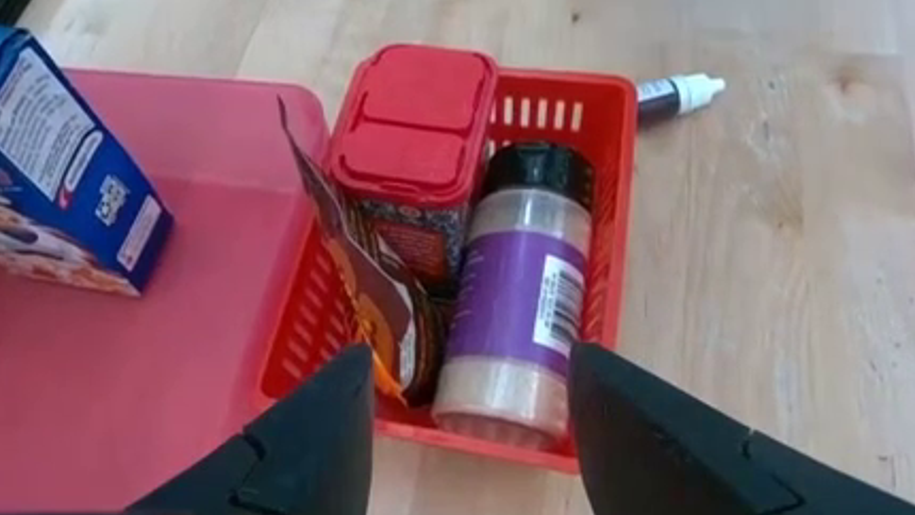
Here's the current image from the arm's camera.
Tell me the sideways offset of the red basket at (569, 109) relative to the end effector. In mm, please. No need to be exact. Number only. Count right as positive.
57
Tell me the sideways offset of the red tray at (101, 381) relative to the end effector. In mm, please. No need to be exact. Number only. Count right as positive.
-140
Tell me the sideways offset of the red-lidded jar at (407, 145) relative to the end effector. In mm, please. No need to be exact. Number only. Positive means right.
-8
